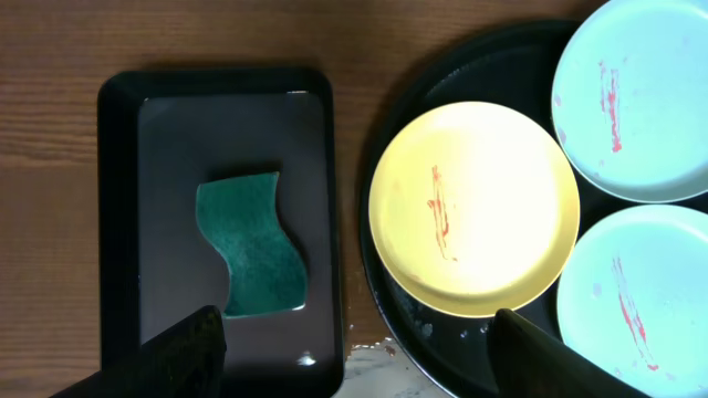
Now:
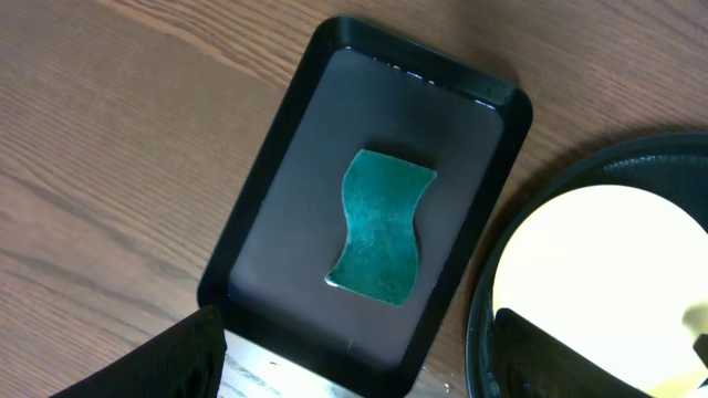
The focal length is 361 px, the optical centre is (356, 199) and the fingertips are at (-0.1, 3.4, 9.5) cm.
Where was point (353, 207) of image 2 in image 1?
[218, 240]
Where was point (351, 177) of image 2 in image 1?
[202, 215]
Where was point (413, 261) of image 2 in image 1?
[295, 259]
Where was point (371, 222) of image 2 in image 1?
[239, 246]
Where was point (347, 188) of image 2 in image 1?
[205, 226]
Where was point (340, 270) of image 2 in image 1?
[232, 302]
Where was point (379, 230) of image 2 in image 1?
[249, 249]
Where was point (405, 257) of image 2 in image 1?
[285, 259]
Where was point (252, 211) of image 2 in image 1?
[130, 289]
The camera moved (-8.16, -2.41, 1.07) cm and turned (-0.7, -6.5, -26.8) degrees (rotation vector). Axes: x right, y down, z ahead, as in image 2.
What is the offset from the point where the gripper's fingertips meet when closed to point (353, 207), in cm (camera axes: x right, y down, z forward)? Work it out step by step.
Match in image 1: (218, 240)
Lens distortion: small
Without the rotation = (218, 240) rotated by (0.7, 6.5, 26.8) degrees = (259, 179)
Parallax in x = 259 - 353 = -94 px
Pixels from centre = 259 - 356 = -97 px
Depth = (focal length · move right - pixels from centre · move ahead) / parallax = (361 · (-8.16) - (-97) · 1.07) / (-94) = (-2945.76 - (-103.79)) / (-94) = -2841.97 / (-94) = 30.2 cm
Right of the camera = (x - centre x) · depth / focal length = (353 - 356) · 30.2 / 361 = -0.3 cm
Down from the camera = (y - centre y) · depth / focal length = (207 - 199) · 30.2 / 361 = 0.7 cm
Offset = (right, down, depth) - fingertips = (-0.3, 0.7, 30.2) - (-0.1, 3.4, 9.5) = (-0.2, -2.7, 20.7) cm
Between the fingers? no
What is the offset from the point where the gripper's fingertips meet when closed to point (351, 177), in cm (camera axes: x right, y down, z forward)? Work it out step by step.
Match in image 1: (202, 215)
Lens distortion: small
Without the rotation = (202, 215) rotated by (0.7, 6.5, 26.8) degrees = (257, 151)
Parallax in x = 257 - 351 = -94 px
Pixels from centre = 257 - 356 = -99 px
Depth = (focal length · move right - pixels from centre · move ahead) / parallax = (361 · (-8.16) - (-99) · 1.07) / (-94) = (-2945.76 - (-105.93)) / (-94) = -2839.83 / (-94) = 30.2 cm
Right of the camera = (x - centre x) · depth / focal length = (351 - 356) · 30.2 / 361 = -0.4 cm
Down from the camera = (y - centre y) · depth / focal length = (177 - 199) · 30.2 / 361 = -1.8 cm
Offset = (right, down, depth) - fingertips = (-0.4, -1.8, 30.2) - (-0.1, 3.4, 9.5) = (-0.3, -5.2, 20.7) cm
Between the fingers? no
